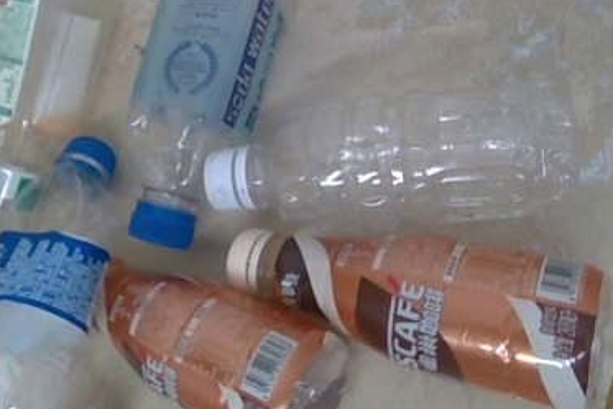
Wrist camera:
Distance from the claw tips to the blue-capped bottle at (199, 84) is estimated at 9.1 in.
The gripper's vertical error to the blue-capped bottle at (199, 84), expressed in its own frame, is 1.7 in down.
